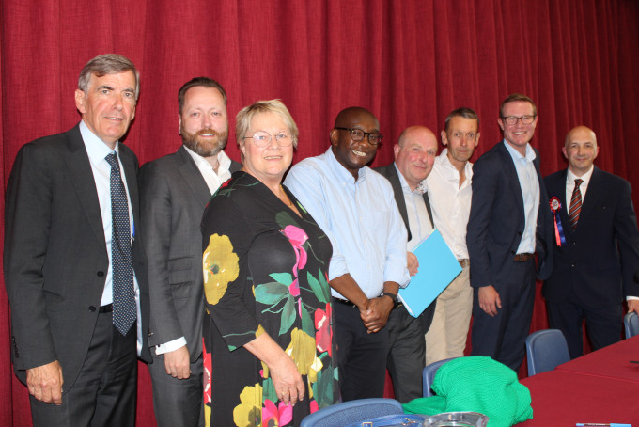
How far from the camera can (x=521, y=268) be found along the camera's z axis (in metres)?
3.54

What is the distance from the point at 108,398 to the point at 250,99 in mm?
1755

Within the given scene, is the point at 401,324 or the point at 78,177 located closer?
the point at 78,177

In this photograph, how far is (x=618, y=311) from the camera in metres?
3.85

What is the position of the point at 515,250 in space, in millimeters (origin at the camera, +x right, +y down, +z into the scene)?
(1279, 242, 3504)

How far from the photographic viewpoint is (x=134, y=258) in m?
2.15

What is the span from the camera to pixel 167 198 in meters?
2.22

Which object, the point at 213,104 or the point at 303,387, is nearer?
the point at 303,387

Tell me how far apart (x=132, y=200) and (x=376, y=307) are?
1217 mm

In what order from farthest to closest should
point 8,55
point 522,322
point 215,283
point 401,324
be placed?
point 522,322 > point 401,324 > point 8,55 > point 215,283

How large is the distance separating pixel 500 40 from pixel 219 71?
2.95 meters

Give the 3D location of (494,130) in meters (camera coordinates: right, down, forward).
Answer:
(1.52, -0.72, 4.65)

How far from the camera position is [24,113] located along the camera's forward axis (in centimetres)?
230

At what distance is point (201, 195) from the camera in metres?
2.29

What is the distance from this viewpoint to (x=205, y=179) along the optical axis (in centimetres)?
239

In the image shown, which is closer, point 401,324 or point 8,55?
point 8,55

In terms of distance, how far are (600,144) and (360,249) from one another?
467 cm

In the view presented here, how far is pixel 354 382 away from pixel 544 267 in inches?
75.1

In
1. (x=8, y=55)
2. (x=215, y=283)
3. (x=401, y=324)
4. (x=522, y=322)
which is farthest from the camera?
(x=522, y=322)

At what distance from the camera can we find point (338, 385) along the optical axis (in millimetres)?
2140

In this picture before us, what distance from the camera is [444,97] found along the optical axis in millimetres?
4210

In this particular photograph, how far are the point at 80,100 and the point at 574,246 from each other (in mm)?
3389

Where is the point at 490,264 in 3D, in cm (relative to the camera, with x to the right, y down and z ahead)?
(112, 34, 354)
